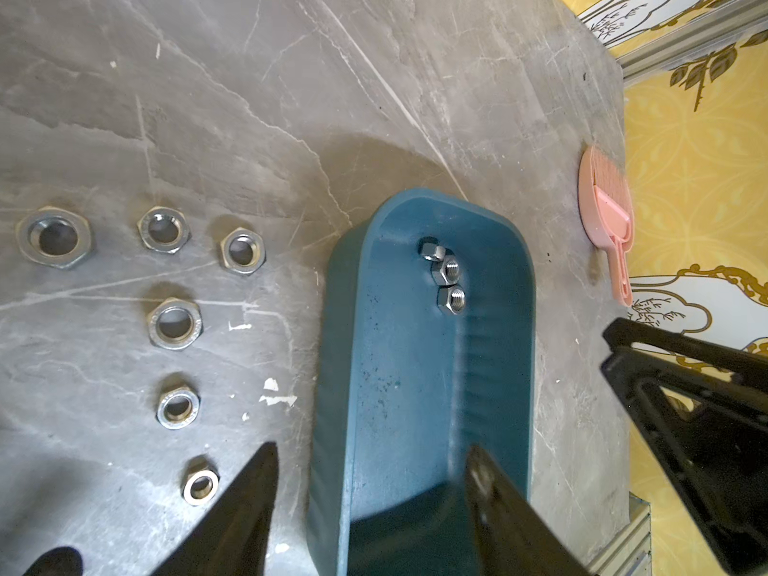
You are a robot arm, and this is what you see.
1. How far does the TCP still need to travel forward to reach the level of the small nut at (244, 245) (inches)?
About 4.6 inches along the axis.
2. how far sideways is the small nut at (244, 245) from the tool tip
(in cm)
Probably 7.2 centimeters left.
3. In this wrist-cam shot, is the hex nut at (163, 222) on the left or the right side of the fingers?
Left, judging by the image.
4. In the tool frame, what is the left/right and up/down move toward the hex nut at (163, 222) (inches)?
It's 4.2 inches left and 1.4 inches up.
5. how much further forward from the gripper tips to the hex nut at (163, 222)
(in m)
Approx. 0.101 meters.
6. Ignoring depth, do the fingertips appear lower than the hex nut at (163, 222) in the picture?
Yes.
